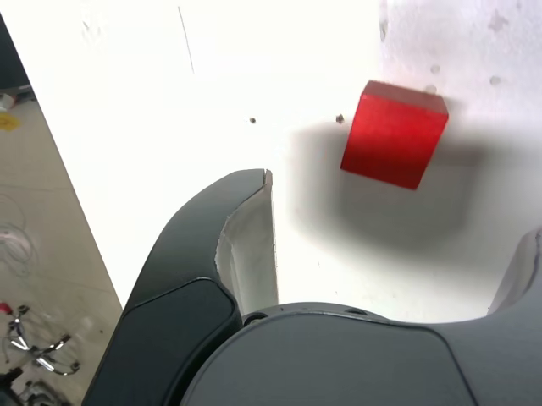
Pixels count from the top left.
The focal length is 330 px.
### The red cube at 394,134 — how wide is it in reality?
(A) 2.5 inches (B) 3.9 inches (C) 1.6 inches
(C)

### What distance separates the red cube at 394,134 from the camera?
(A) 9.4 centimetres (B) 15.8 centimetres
(B)

